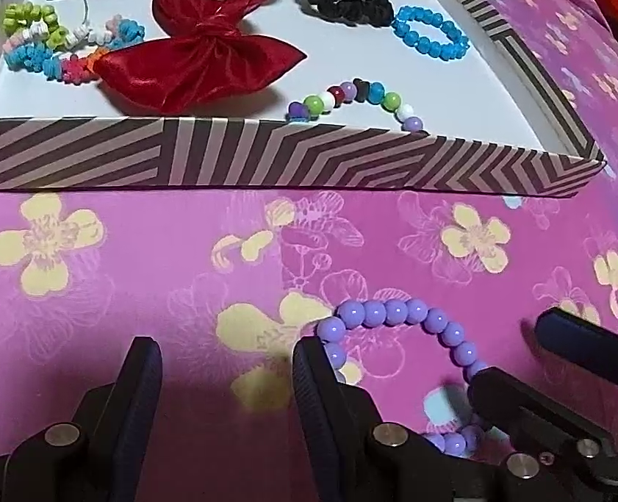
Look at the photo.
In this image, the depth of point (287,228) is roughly 16.9 centimeters.
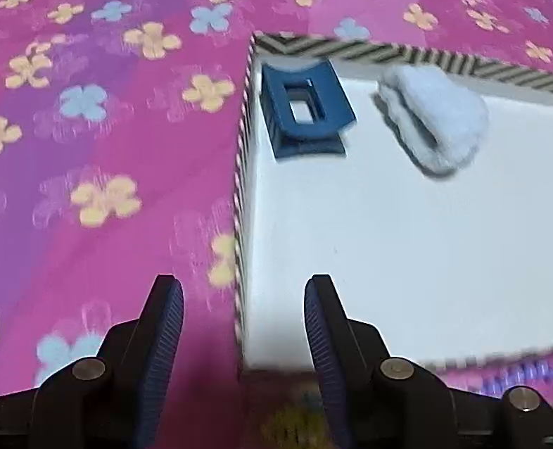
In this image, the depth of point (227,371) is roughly 19.8 centimeters.
